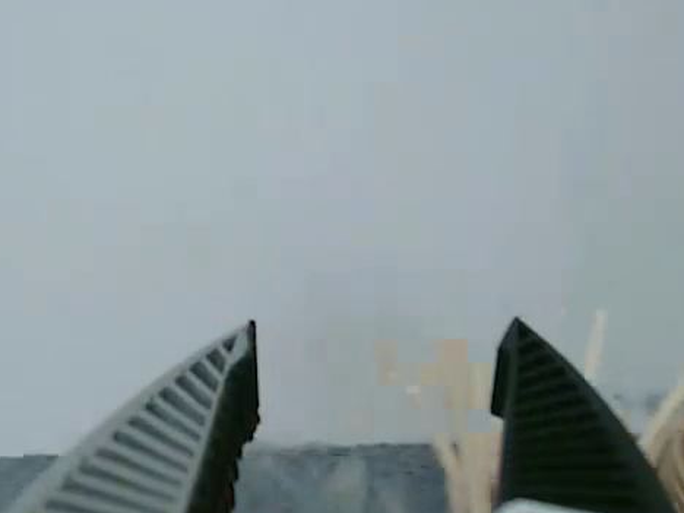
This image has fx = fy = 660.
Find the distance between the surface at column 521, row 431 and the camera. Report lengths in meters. 0.095 m
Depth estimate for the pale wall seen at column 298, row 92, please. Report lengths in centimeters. 33.2 cm
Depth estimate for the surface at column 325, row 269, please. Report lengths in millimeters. 392 mm
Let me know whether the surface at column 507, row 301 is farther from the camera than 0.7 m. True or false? false
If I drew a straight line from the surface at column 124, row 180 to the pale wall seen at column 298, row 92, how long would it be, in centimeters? 10.3 cm
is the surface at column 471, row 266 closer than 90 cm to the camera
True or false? true
